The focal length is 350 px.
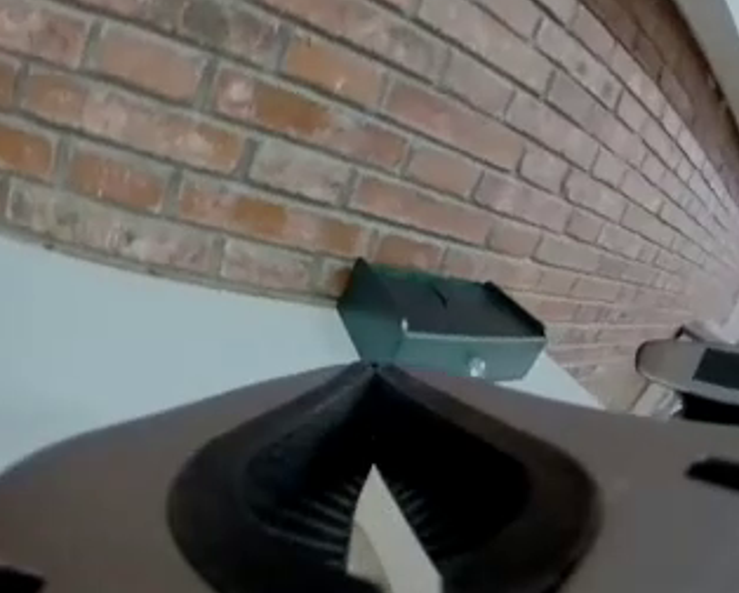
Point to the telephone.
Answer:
(401, 587)

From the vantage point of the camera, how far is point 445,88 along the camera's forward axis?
1.223 ft

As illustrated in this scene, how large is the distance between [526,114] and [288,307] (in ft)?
1.39

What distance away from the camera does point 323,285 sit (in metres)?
0.47

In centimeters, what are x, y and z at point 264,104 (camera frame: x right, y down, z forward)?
(-11.0, -19.1, 31.7)

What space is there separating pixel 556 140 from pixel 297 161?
0.41 metres

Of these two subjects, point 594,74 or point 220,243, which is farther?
point 594,74

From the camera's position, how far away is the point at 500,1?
1.077 ft

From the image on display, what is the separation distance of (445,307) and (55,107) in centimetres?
48.4

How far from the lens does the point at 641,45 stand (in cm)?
44.4

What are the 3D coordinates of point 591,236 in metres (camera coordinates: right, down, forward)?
(0.451, -0.100, 0.648)

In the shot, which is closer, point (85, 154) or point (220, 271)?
point (85, 154)

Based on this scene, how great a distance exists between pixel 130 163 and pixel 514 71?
1.595ft

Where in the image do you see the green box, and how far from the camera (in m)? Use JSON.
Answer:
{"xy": [436, 321], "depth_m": 0.401}

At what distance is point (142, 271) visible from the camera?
370 mm

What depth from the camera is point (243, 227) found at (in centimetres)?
38.3

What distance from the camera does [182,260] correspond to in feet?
1.24

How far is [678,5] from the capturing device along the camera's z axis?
392 mm

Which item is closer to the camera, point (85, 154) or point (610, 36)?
point (85, 154)
